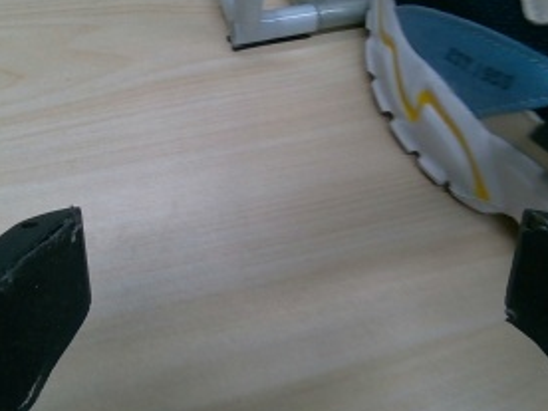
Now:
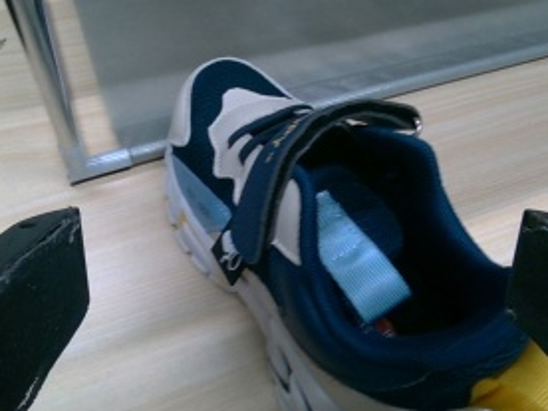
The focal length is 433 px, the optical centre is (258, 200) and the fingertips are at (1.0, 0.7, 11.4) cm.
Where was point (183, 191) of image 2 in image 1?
[430, 58]
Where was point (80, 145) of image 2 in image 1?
out of view
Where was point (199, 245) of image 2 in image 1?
[452, 138]
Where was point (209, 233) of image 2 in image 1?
[487, 117]
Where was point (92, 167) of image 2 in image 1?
[268, 26]
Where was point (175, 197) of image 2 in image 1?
[411, 69]
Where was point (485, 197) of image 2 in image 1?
out of view
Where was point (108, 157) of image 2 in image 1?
[289, 14]
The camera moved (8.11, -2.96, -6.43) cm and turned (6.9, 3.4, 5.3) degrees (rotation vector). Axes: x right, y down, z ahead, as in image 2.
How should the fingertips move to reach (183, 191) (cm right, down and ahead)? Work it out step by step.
In image 1: (430, 58)
Lens distortion: small
Corrected for the turn = (430, 58) rotated by (-6.9, -3.4, -5.3) degrees = (385, 103)
Parallax in x = 385 - 183 = 202 px
Pixels from centre = 385 - 258 = 127 px
Depth = (focal length * move right - pixels from centre * move ahead) / parallax = (433 * 8.11 - 127 * (-6.43)) / 202 = (3511.63 - (-816.61)) / 202 = 4328.24 / 202 = 21.4 cm
Right of the camera = (x - centre x) * depth / focal length = (183 - 258) * 21.4 / 433 = -3.7 cm
Down from the camera = (y - centre y) * depth / focal length = (191 - 200) * 21.4 / 433 = -0.4 cm
Offset = (right, down, depth) - fingertips = (-3.7, -0.4, 21.4) - (1.0, 0.7, 11.4) = (-4.7, -1.1, 10.0) cm
Is that point where the fingertips would close? no
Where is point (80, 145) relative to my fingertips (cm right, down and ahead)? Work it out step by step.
In image 1: out of view, so can't triangulate
Depth by eye ~ 23.1 cm
Right of the camera = (x - centre x) * depth / focal length = (80 - 258) * 23.1 / 433 = -9.5 cm
Down from the camera = (y - centre y) * depth / focal length = (145 - 200) * 23.1 / 433 = -2.9 cm
Offset = (right, down, depth) - fingertips = (-9.5, -2.9, 23.1) - (1.0, 0.7, 11.4) = (-10.5, -3.6, 11.7) cm
Is that point where the fingertips would close? no
